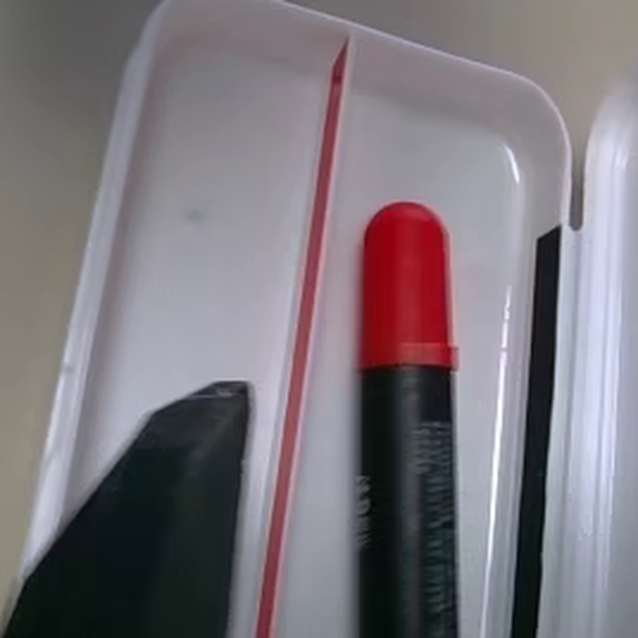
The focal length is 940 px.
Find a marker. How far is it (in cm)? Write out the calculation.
Position in the image: (405, 493)
Edges: (357, 499), (452, 498)
Apparent size = √((452 - 357)² + (499 - 498)²) = 95 px
Physical size ≈ 1.6 cm
Depth = focal length × physical size / apparent size = 940 × 1.6 / 95 = 15.8 cm
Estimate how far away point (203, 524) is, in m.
0.096
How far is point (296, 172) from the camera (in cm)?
17.9
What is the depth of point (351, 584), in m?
0.163
